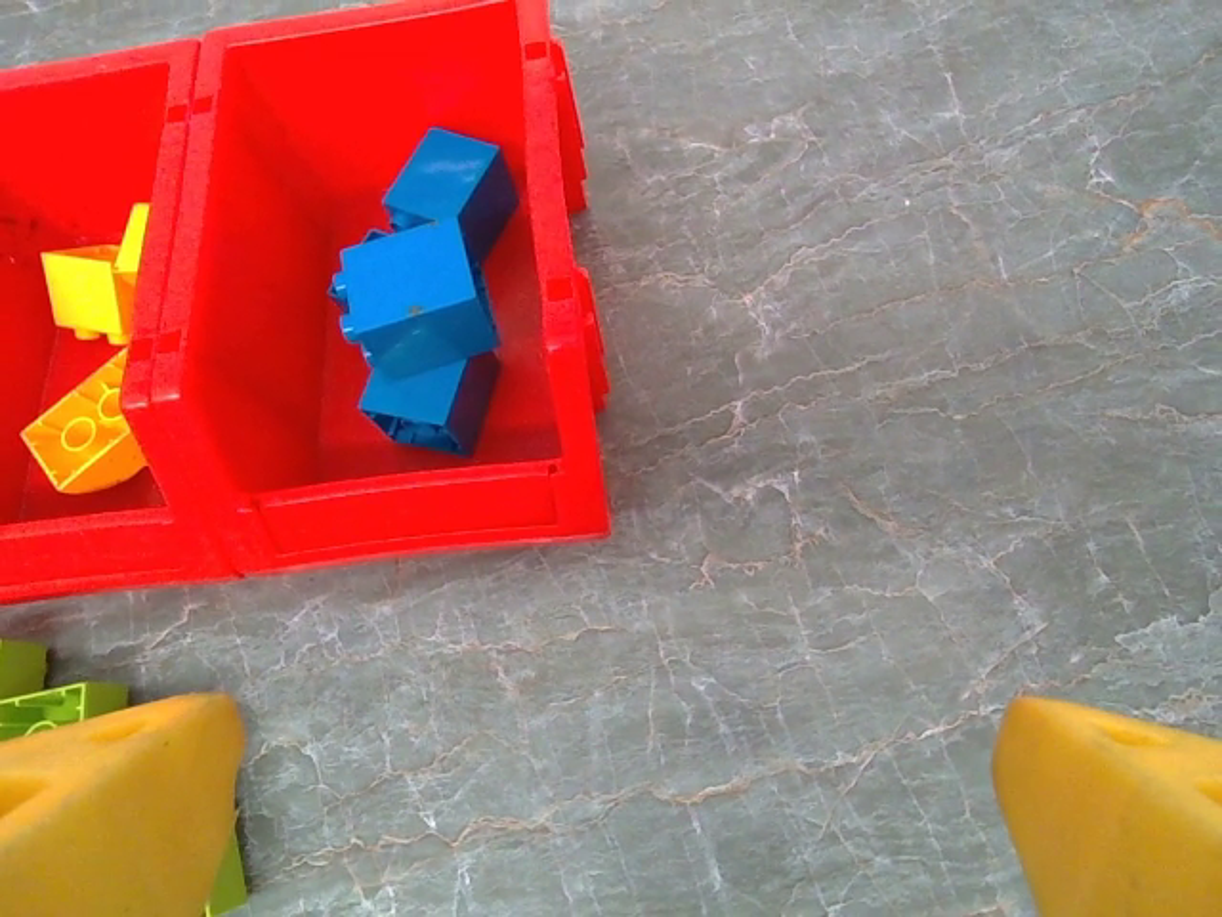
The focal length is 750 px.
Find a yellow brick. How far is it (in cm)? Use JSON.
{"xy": [83, 444], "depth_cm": 27.4}
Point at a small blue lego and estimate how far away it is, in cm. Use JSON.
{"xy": [417, 316], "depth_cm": 22.1}
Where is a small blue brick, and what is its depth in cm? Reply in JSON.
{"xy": [455, 176], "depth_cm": 27.7}
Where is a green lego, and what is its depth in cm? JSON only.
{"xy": [23, 660], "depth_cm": 25.5}
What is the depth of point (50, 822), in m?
0.064
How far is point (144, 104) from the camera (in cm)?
26.6
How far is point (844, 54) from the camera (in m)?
0.319
